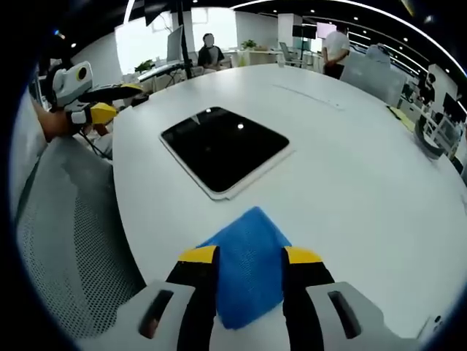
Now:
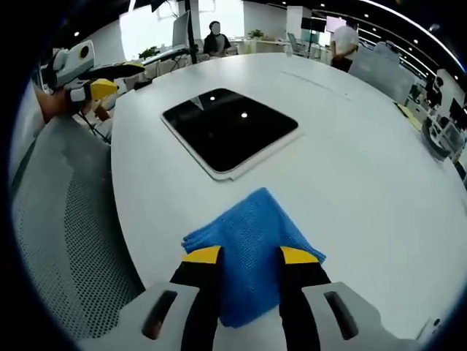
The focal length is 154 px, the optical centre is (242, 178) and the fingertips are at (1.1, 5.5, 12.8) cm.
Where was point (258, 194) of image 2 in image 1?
[252, 213]
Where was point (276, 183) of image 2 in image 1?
[269, 201]
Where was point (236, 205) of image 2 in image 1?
[232, 223]
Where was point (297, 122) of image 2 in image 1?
[288, 139]
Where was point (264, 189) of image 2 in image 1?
[258, 208]
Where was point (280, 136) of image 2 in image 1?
[272, 154]
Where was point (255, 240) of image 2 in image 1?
[251, 252]
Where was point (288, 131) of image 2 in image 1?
[280, 149]
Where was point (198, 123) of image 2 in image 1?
[194, 142]
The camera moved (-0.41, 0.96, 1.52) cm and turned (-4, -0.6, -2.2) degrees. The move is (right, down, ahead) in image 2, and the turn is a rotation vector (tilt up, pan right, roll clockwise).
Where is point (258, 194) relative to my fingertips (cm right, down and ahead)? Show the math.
Same point in image 1: (252, 213)
Lens distortion: small
Corrected for the turn = (252, 213) rotated by (4, 0.6, 2.2) degrees = (252, 202)
Parallax in y = 202 - 194 = 8 px, too small to triangulate
Depth ~ 14.4 cm
Right of the camera = (x - centre x) * depth / focal length = (258 - 242) * 14.4 / 154 = 1.5 cm
Down from the camera = (y - centre y) * depth / focal length = (194 - 178) * 14.4 / 154 = 1.5 cm
From the fingertips = (right, down, depth) - fingertips = (1.5, 1.5, 14.4) - (1.1, 5.5, 12.8) = (0.4, -4.0, 1.6) cm
Would closing now pinch that exact spot? no
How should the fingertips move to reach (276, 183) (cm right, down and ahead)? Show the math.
Same point in image 1: (269, 201)
Lens distortion: small
Corrected for the turn = (269, 201) rotated by (4, 0.6, 2.2) degrees = (270, 191)
Parallax in y = 191 - 183 = 8 px, too small to triangulate
Depth ~ 16.9 cm
Right of the camera = (x - centre x) * depth / focal length = (276 - 242) * 16.9 / 154 = 3.7 cm
Down from the camera = (y - centre y) * depth / focal length = (183 - 178) * 16.9 / 154 = 0.5 cm
From the fingertips = (right, down, depth) - fingertips = (3.7, 0.5, 16.9) - (1.1, 5.5, 12.8) = (2.6, -5.0, 4.1) cm
Would closing now pinch that exact spot? no
